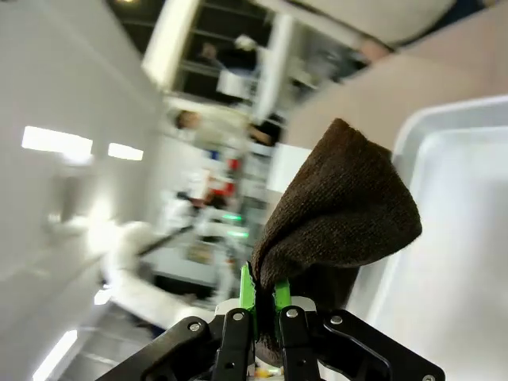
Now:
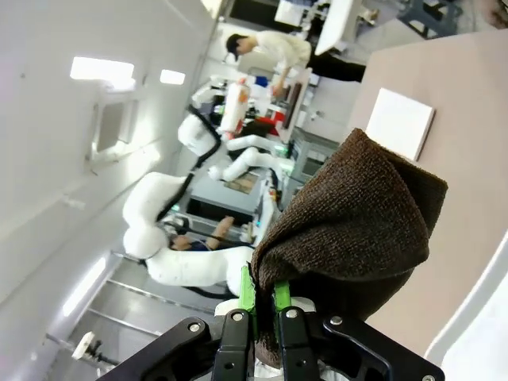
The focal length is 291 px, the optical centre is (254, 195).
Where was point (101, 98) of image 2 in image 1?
[61, 171]
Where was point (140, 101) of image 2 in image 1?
[97, 177]
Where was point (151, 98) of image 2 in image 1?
[109, 175]
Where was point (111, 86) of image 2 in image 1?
[67, 159]
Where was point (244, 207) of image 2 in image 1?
[204, 279]
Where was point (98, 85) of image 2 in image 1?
[56, 157]
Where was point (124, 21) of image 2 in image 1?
[81, 97]
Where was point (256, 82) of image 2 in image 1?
[210, 155]
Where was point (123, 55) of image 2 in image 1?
[80, 130]
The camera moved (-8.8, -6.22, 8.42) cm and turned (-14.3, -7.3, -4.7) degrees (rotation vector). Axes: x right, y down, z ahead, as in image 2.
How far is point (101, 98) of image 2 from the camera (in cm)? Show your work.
Match in image 1: (61, 171)
Lens distortion: too large to triangulate
Estimated depth ≈ 229.5 cm
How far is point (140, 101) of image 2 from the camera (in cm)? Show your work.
Match in image 1: (97, 177)
Lens distortion: too large to triangulate
Estimated depth ≈ 314.4 cm
